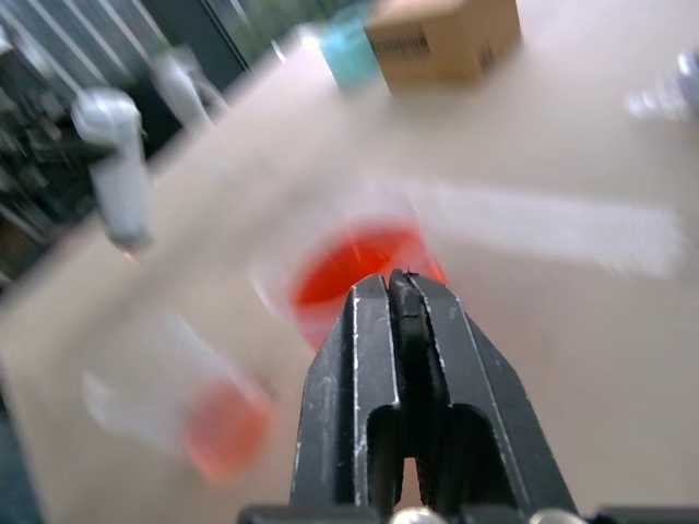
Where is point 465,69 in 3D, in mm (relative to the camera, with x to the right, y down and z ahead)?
(126, -200, 439)

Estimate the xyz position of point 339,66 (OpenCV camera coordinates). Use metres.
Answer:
(-0.006, -0.272, 0.589)

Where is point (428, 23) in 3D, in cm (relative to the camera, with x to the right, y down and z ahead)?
(8.5, -24.0, 42.5)

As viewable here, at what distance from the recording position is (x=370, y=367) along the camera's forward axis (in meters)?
0.063

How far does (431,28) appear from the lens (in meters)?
0.427

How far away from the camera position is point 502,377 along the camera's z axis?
0.064 metres

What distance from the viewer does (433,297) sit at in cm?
7.9

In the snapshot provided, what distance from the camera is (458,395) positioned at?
0.198 ft

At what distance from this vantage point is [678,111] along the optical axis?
1.002 feet

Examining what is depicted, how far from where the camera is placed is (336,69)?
1.952ft

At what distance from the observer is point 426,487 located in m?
0.069

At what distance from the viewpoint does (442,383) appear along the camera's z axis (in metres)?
0.063
